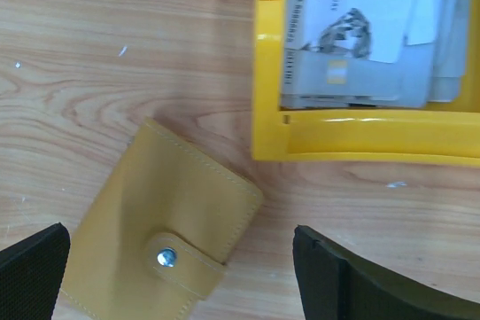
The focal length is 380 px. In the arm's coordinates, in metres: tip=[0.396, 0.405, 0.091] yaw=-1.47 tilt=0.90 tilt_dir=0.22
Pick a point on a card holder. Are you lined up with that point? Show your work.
Card holder: at (166, 220)
Spot straight below the gripper: (196, 228)
Gap right in the image ≈ -0.015 m
Gap up in the image ≈ 0.004 m
Image right, in the arm's axes = (cos(yaw), sin(yaw)) = (cos(-1.47), sin(-1.47)) = (0.101, -0.995)
Image up, in the arm's axes = (-sin(yaw), cos(yaw)) = (0.995, 0.101)
Move = gap right · image right + gap up · image up = -0.015 · (0.101, -0.995) + 0.004 · (0.995, 0.101) = (0.002, 0.015) m
Goal = tip + move = (0.396, 0.405) + (0.002, 0.015) = (0.398, 0.420) m
Length of the move = √(0.002² + 0.015²) = 0.015 m
Lined up (within 0.02 m)? 0.015 < 0.02, so yes
